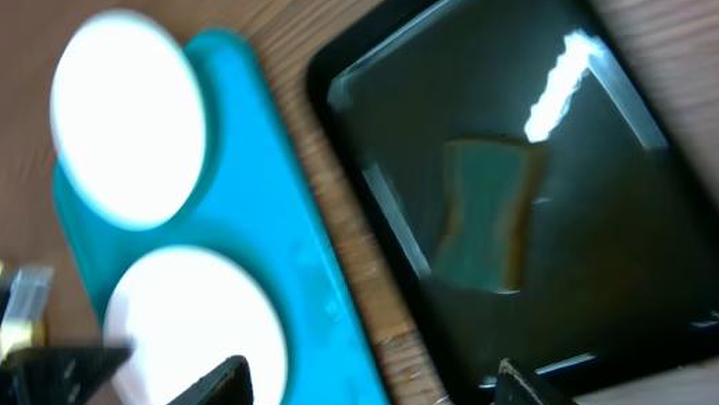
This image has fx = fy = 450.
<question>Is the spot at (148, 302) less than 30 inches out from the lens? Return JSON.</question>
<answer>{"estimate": true}</answer>
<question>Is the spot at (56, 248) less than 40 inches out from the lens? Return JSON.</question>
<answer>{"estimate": true}</answer>
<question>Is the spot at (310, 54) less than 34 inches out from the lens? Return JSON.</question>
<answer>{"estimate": true}</answer>
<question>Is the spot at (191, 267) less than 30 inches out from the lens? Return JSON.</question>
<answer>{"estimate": true}</answer>
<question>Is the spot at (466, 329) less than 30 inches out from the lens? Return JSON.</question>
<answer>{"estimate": true}</answer>
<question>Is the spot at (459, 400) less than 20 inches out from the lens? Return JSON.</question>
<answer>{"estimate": true}</answer>
